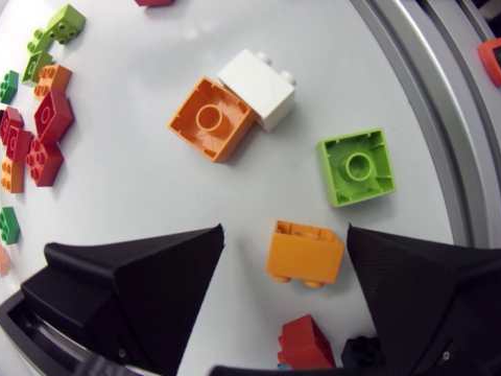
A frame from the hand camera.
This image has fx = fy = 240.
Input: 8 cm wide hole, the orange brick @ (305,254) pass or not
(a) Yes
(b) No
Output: (a)
